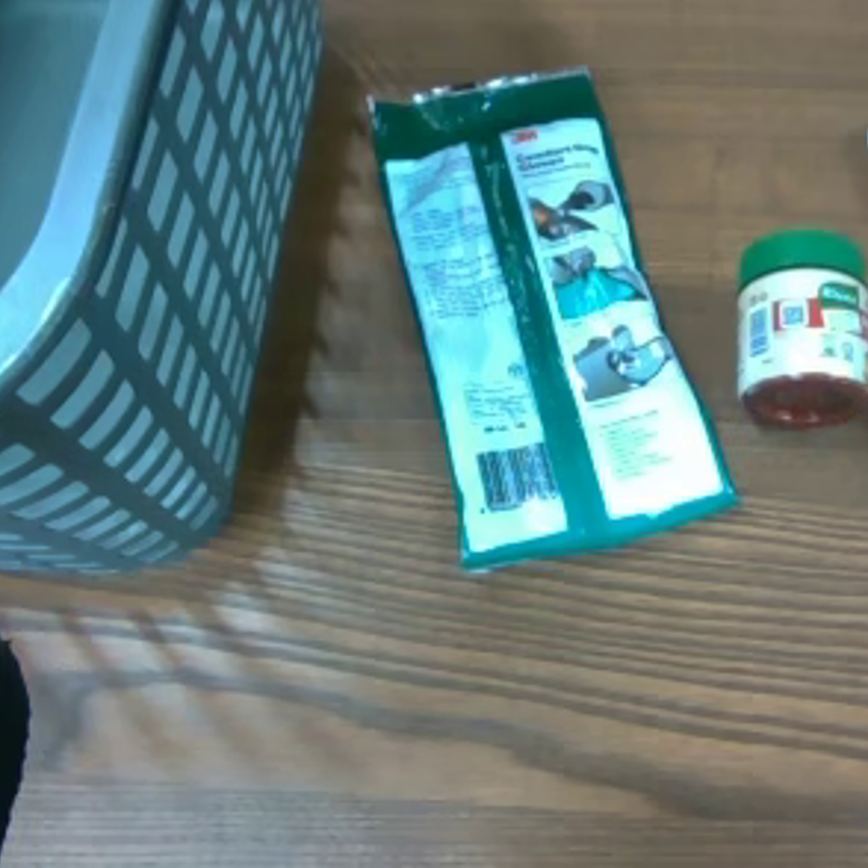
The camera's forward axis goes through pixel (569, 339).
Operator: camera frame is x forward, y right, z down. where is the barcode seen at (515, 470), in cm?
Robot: (47.4, -2.5, 6.5)
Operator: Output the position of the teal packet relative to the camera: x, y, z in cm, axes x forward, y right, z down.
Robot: (48.8, 0.4, 4.2)
